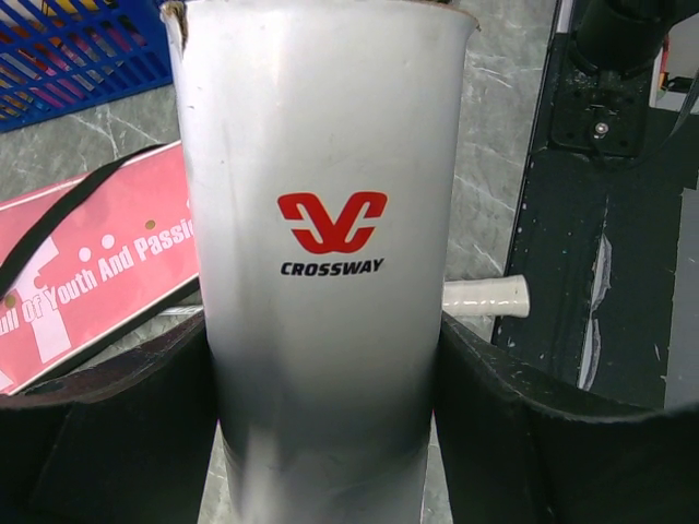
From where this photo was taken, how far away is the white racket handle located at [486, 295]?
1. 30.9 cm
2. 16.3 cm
1.
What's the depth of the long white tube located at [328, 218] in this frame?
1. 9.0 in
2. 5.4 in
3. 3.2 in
3.
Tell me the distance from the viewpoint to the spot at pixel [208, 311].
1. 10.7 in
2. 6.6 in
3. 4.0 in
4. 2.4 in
3.
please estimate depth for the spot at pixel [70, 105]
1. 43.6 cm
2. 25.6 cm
1.
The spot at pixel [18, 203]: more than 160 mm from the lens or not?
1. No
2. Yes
2.
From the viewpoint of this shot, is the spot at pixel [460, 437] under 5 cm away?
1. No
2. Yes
1.
